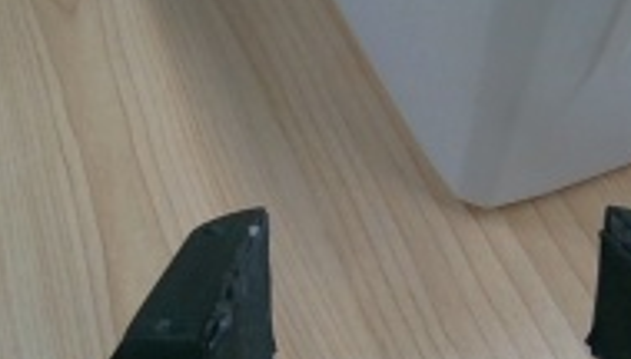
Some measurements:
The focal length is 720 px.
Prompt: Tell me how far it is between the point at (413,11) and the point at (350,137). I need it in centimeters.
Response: About 5.7 centimetres

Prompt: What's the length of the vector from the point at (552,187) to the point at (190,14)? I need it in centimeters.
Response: About 15.4 centimetres

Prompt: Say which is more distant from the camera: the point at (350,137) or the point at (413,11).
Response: The point at (350,137)

